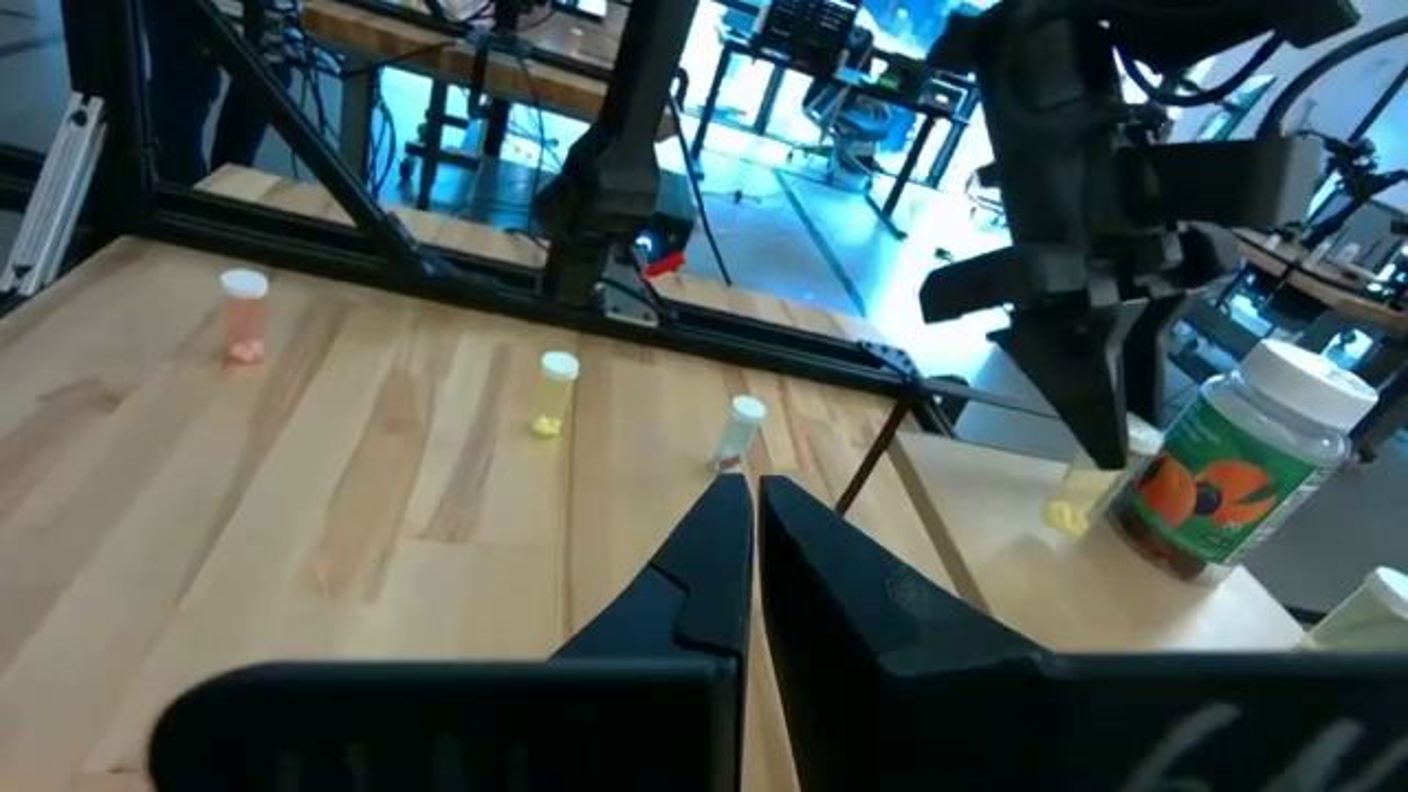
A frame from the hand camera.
[INFO] the bottle at <1259, 443> major axis length (inches): 5
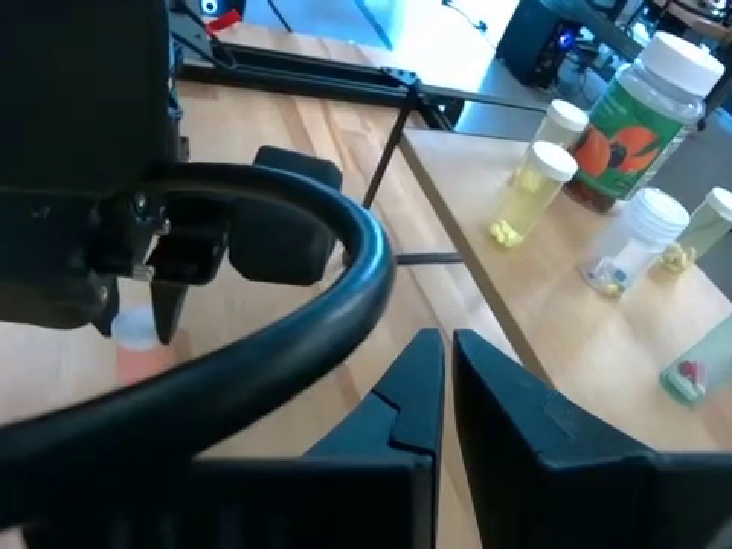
[INFO] the white cap at <673, 58> major axis length (inches): 2
